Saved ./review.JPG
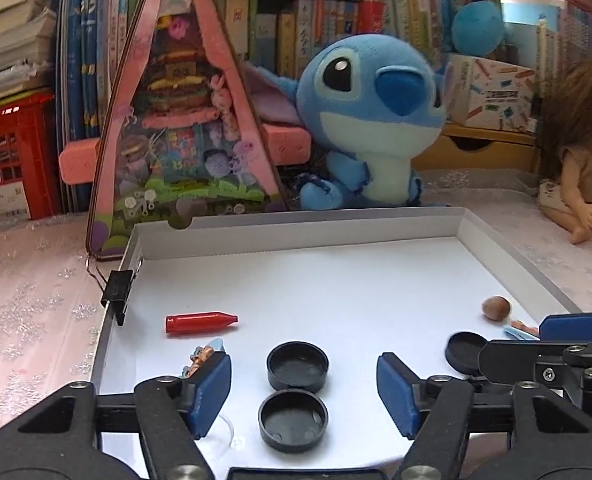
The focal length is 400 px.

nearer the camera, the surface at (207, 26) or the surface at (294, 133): The surface at (207, 26)
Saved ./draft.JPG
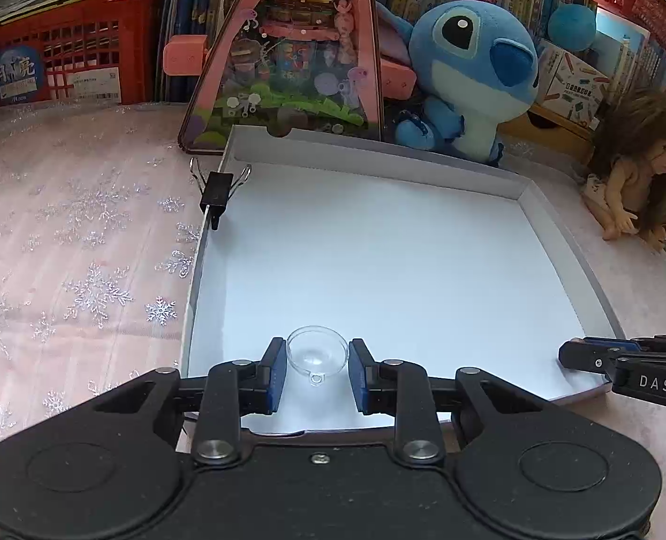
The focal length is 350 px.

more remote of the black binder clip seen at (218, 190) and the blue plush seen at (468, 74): The blue plush
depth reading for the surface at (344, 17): 21.8 cm
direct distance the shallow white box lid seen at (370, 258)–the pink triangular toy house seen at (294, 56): 17.3 cm
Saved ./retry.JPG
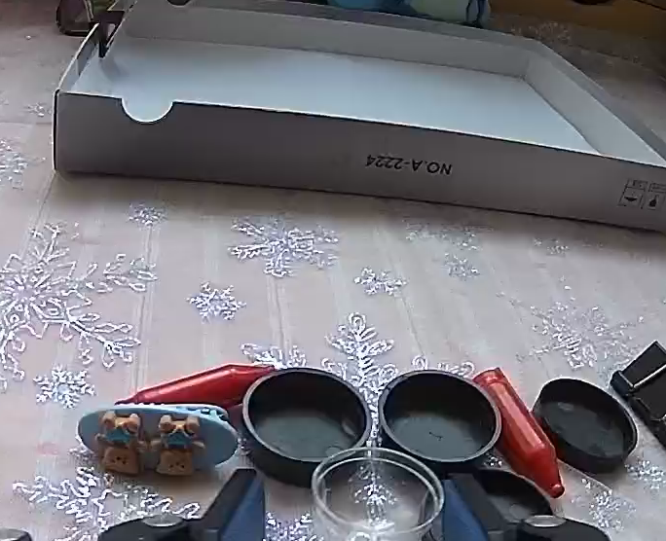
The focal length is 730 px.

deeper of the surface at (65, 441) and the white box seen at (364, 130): The white box seen at (364, 130)
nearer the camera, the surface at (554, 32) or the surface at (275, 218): The surface at (275, 218)
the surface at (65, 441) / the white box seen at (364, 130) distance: 17.2 cm
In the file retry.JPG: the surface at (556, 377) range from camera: 22.8 cm
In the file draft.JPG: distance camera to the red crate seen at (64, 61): 24.0 cm
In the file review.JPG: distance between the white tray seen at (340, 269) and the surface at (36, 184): 31.5 cm
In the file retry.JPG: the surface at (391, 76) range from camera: 46.1 cm
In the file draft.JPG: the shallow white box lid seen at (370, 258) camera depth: 23.3 cm
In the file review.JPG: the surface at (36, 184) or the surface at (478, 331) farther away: The surface at (36, 184)
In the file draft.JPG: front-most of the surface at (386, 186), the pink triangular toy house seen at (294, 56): The pink triangular toy house seen at (294, 56)
